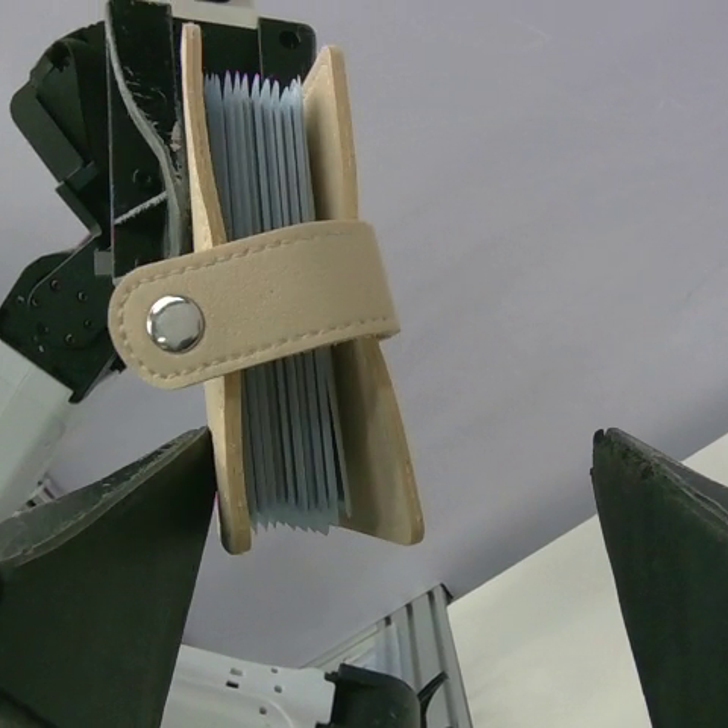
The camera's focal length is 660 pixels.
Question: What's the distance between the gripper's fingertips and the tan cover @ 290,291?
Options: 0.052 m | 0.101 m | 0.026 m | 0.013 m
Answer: 0.052 m

